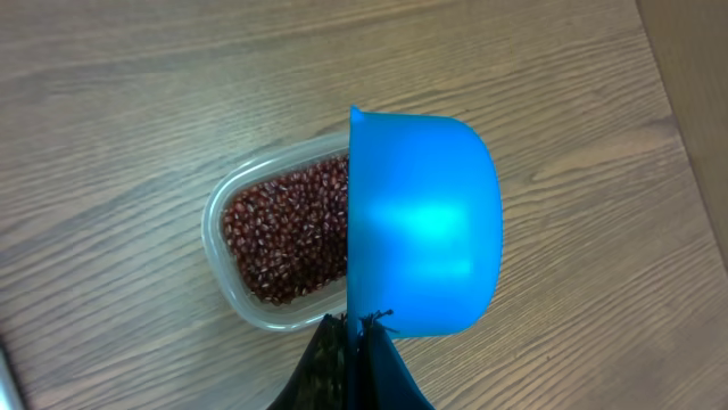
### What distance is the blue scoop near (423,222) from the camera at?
~96 mm.

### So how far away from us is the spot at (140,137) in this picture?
~288 mm.

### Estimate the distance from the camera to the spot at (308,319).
~256 mm.

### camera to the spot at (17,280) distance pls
~257 mm.

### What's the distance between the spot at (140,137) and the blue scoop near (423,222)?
~275 mm.

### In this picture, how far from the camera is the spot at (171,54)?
~299 mm.

